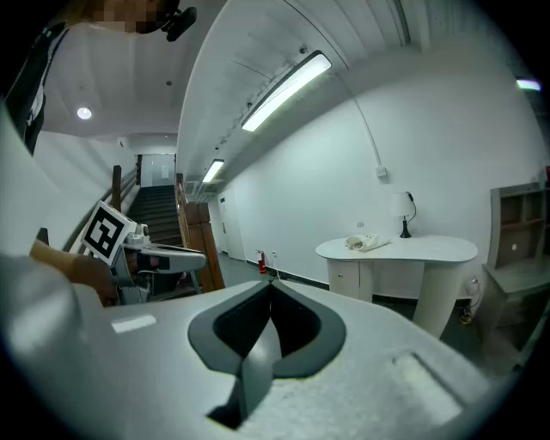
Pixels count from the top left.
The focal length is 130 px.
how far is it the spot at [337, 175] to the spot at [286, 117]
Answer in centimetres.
Somewhere around 118.5 cm.
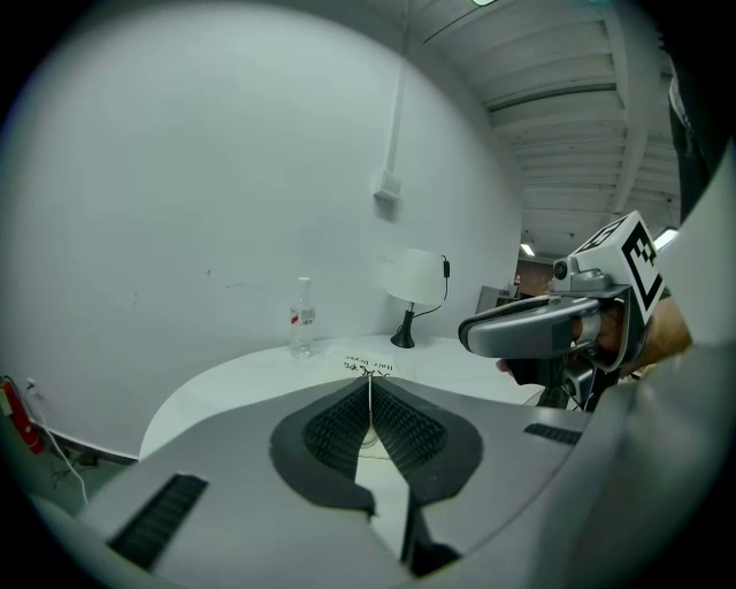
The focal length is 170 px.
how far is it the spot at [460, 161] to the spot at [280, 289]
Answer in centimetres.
Somewhere around 112.1 cm.
